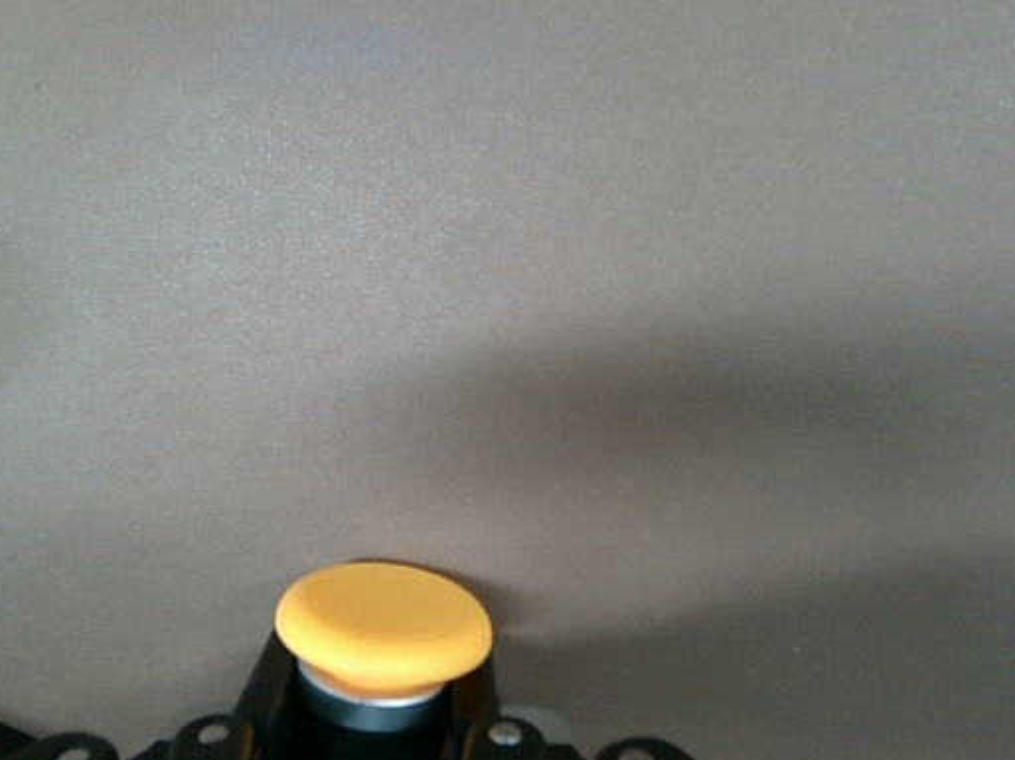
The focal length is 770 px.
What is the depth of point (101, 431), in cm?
16.3
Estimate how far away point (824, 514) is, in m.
0.143
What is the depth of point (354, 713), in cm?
12.9
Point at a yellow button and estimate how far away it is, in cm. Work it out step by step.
Pixel: (391, 630)
Edges: (277, 630), (490, 630)
Size in the image = 490 - 277 = 213 px
Real size ≈ 3.8 cm
Distance = focal length × real size / size in the image = 770 × 3.8 / 213 = 13.7 cm
